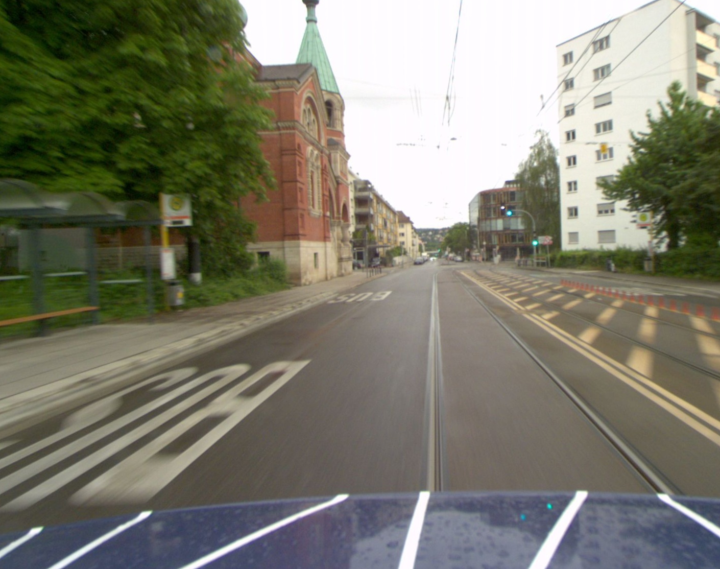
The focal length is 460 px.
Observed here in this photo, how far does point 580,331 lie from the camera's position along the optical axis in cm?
912

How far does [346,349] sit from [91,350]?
4762 millimetres

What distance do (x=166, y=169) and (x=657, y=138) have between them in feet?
81.2

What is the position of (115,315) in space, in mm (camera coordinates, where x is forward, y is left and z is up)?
(12771, 5972, -732)

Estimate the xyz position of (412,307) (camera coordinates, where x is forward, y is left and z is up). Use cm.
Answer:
(1482, -180, -73)

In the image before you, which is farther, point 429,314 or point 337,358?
point 429,314

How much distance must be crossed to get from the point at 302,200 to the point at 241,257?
24.2 feet

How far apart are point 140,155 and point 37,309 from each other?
14.6 feet

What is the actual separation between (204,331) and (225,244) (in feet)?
33.4

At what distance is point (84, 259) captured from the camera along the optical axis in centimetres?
1150

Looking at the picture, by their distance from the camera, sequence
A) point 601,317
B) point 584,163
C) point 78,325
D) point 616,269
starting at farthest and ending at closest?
point 584,163 → point 616,269 → point 78,325 → point 601,317

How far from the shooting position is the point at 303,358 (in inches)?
328

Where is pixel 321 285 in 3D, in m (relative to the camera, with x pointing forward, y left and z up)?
(27.33, 1.94, -0.03)

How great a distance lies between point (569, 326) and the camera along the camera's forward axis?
384 inches

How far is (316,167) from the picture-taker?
30.1 m

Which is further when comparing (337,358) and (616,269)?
(616,269)

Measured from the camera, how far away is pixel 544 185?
171 feet

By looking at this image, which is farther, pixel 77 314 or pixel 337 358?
pixel 77 314

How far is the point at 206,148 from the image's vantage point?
13416 millimetres

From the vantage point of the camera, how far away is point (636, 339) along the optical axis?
25.9 feet

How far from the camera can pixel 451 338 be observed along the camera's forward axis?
9.01 metres

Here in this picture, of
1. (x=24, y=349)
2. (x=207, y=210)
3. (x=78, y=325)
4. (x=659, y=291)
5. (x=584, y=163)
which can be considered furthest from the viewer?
(x=584, y=163)

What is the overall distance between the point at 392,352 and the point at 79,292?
9.83 metres
